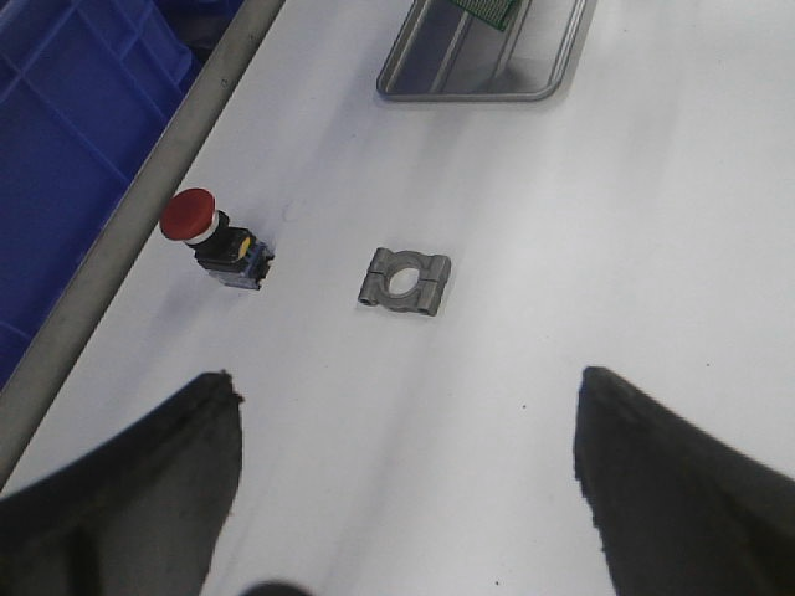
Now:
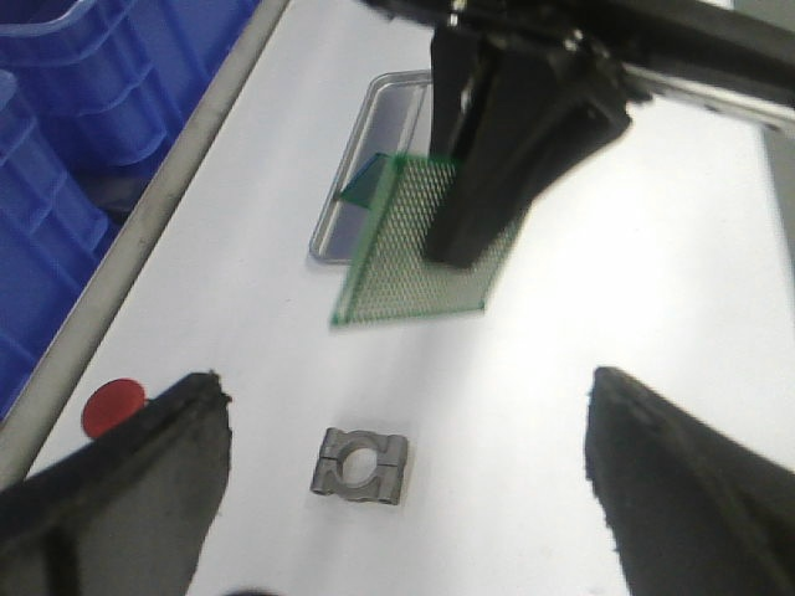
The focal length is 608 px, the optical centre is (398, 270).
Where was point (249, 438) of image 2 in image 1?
[309, 256]
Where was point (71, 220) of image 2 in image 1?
[157, 52]
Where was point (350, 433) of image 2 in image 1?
[398, 253]
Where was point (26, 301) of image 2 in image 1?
[119, 124]
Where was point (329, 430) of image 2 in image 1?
[379, 249]
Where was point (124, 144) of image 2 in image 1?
out of view
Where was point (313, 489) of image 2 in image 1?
[360, 298]
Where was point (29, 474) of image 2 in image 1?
[126, 279]
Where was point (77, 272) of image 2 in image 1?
[164, 104]
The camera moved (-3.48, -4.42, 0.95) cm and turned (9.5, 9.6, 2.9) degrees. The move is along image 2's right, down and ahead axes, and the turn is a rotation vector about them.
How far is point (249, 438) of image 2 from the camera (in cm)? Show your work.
In image 1: (309, 256)
Lens distortion: small
With the camera's turn undone = (309, 256) rotated by (-9.5, -9.6, -2.9) degrees = (202, 367)
Shift in y = 367 - 438 = -71 px
Pixels from centre = 367 - 270 = 97 px
Depth = (focal length * move down - pixels from centre * move ahead) / shift = (608 * (-4.42) - 97 * 0.95) / (-71) = (-2687.36 - 92.15) / (-71) = -2779.51 / (-71) = 39.1 cm
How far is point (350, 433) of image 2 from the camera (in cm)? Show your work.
In image 1: (398, 253)
Lens distortion: small
With the camera's turn undone = (398, 253) rotated by (-9.5, -9.6, -2.9) degrees = (296, 358)
Shift in y = 358 - 433 = -75 px
Pixels from centre = 358 - 270 = 88 px
Depth = (focal length * move down - pixels from centre * move ahead) / shift = (608 * (-4.42) - 88 * 0.95) / (-75) = (-2687.36 - 83.6) / (-75) = -2770.96 / (-75) = 36.9 cm
